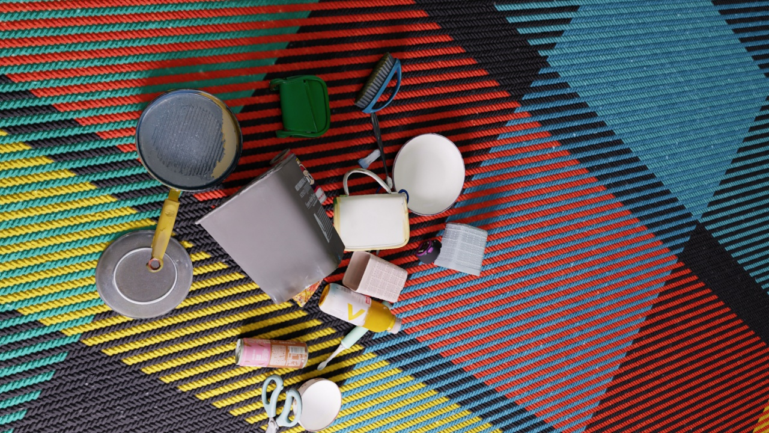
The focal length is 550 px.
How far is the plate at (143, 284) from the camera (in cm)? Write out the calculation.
Edge pixels: (95, 274), (192, 274)
True size across the line of sight ≈ 19.1 cm
Apparent size = 192 − 95 = 97 px
Depth = focal length × true size / apparent size = 550 × 19.1 / 97 = 108.3 cm
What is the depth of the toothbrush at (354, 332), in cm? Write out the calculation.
Edge pixels: (318, 370), (389, 302)
True size across the line of sight ≈ 22.7 cm
Apparent size = √((389 − 318)² + (370 − 302)²) = 98 px
Depth = focal length × true size / apparent size = 550 × 22.7 / 98 = 127.4 cm
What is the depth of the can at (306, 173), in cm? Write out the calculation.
Edge pixels: (273, 157), (326, 198)
True size across the line of sight ≈ 14.1 cm
Apparent size = √((326 − 273)² + (198 − 157)²) = 67 px
Depth = focal length × true size / apparent size = 550 × 14.1 / 67 = 115.7 cm
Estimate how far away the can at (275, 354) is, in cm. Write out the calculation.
Edge pixels: (235, 351), (308, 355)
True size across the line of sight ≈ 15.7 cm
Apparent size = √((308 − 235)² + (355 − 351)²) = 73 px
Depth = focal length × true size / apparent size = 550 × 15.7 / 73 = 118.3 cm
